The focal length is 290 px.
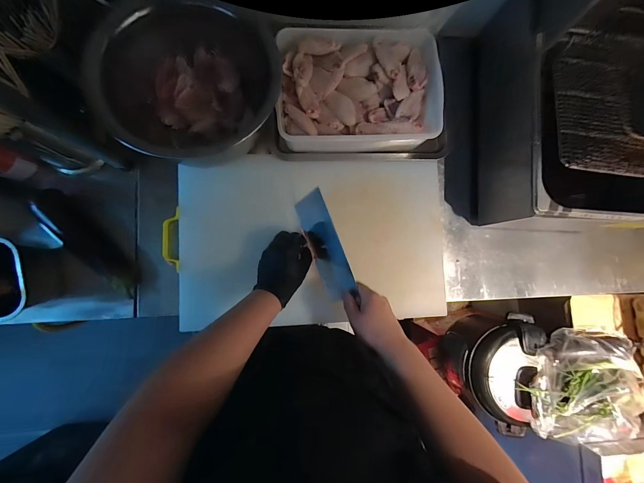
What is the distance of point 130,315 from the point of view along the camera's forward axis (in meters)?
0.568

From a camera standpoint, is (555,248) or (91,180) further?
(555,248)

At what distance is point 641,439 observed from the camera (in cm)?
70.5

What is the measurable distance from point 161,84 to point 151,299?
16.07 inches

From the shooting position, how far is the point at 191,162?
22.44 inches

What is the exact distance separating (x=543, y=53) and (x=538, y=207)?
0.837 feet

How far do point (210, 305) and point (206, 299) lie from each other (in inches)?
0.52

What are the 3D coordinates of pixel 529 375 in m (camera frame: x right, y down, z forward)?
(0.530, 0.342, 0.750)

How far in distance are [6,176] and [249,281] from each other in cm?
47.0

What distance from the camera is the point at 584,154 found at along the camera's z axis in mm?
455

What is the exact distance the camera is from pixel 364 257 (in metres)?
0.620

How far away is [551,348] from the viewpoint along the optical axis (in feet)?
2.318

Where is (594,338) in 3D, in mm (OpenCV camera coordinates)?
(663, 237, 715)

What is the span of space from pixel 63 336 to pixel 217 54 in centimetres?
203.1

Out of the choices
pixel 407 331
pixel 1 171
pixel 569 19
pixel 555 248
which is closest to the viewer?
pixel 569 19

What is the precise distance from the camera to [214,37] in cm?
55.1

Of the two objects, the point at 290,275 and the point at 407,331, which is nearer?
the point at 290,275

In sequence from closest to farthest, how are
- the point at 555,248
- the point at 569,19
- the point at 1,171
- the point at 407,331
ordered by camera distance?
1. the point at 569,19
2. the point at 1,171
3. the point at 555,248
4. the point at 407,331

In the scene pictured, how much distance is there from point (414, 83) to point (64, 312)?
78.6 cm

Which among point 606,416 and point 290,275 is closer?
point 290,275

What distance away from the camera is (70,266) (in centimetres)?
55.5

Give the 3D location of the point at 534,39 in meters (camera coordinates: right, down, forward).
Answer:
(0.365, -0.347, 0.506)

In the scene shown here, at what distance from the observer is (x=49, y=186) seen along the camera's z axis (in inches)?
21.46
